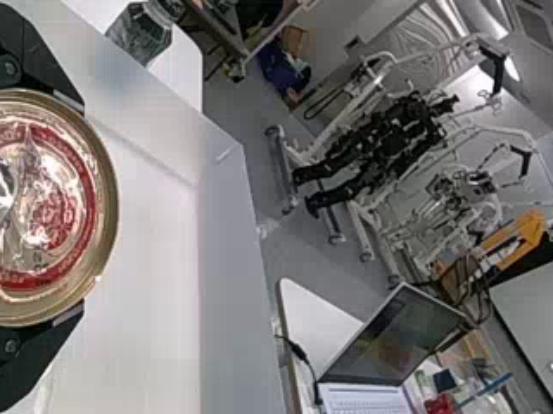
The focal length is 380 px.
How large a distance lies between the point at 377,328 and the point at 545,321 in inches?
312.80

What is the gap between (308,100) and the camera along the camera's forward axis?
4348mm

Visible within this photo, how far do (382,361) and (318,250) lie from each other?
2.365m

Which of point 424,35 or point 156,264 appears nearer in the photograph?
point 156,264

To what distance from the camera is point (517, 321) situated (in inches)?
281.44

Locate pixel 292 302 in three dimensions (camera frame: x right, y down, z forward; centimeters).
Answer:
(3.2, 19.8, 78.2)

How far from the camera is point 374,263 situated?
158.65 inches

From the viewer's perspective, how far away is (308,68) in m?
4.193

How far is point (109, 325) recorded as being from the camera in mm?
282

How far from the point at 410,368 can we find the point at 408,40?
4.170 m

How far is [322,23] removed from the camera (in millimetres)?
3948

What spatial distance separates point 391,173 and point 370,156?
0.263 metres

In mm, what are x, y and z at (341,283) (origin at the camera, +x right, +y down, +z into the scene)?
(517, 624, 3100)

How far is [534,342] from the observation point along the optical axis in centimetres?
695.7

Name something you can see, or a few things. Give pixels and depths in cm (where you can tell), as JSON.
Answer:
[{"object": "round can", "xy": [47, 207]}, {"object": "open laptop", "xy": [393, 337], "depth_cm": 71.9}]

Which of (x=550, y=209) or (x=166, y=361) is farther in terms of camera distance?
(x=550, y=209)

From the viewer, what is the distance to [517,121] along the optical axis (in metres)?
5.113

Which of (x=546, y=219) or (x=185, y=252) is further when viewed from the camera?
(x=546, y=219)
